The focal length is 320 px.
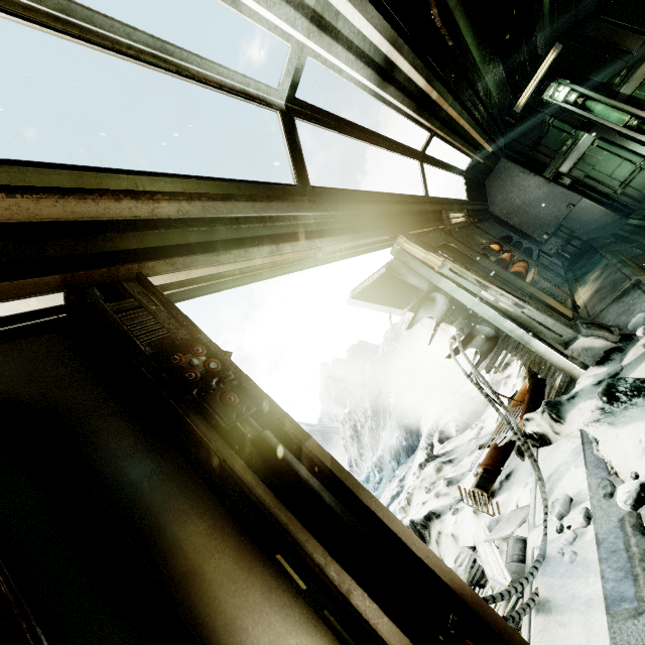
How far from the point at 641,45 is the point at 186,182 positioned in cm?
1282

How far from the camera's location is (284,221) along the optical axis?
252 cm

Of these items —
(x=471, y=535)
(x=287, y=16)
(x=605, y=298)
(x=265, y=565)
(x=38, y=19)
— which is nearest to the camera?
(x=265, y=565)

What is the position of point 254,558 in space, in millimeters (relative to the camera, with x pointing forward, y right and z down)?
(969, -204, 710)

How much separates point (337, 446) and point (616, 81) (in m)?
46.6

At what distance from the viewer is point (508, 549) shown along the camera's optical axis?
2.71 metres

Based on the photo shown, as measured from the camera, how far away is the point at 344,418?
2755cm

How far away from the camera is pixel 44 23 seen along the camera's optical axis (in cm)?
139

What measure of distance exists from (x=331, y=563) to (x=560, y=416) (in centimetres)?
340

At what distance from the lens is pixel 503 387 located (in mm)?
7387

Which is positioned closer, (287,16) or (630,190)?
(287,16)

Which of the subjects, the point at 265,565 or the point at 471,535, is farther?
the point at 471,535

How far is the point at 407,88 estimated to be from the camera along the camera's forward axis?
3.88 meters

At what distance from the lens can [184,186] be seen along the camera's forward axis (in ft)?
6.08

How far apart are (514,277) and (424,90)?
3.00 metres

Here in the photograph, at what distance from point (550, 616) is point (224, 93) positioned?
386cm

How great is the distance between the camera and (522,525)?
10.8 ft

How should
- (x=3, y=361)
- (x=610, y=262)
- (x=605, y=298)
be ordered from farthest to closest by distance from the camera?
1. (x=610, y=262)
2. (x=605, y=298)
3. (x=3, y=361)

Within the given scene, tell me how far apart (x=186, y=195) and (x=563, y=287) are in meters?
7.78

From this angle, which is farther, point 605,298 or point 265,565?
point 605,298

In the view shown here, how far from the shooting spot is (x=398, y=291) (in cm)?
455

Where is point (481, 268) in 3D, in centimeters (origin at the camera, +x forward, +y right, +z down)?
(492, 242, -82)

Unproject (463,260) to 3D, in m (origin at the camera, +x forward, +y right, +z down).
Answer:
(4.90, 2.14, -0.94)
